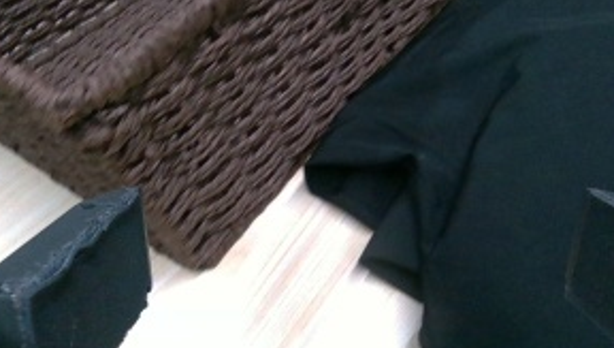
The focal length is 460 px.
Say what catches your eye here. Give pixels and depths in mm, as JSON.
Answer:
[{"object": "black garment", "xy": [602, 120], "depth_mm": 208}]

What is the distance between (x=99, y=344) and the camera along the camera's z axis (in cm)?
7.5

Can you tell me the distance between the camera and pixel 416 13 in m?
0.311

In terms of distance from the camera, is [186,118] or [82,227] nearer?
[82,227]

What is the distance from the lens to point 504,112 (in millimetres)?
219

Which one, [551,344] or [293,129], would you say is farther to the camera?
[293,129]

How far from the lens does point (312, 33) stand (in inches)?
8.81

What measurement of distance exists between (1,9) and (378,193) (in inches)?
12.33

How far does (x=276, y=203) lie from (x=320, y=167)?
1.29 inches

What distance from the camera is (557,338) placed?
0.541 ft

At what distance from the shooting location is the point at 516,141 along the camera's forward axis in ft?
0.688

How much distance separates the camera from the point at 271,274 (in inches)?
9.11

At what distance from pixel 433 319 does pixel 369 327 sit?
3.6 cm

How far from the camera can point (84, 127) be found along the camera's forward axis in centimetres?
15.1

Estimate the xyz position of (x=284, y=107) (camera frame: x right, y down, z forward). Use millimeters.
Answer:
(-11, -33, 234)

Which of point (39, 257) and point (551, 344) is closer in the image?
point (39, 257)

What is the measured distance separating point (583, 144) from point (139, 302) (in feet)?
0.644

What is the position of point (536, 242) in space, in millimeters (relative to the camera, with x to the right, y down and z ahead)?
(92, 27, 183)
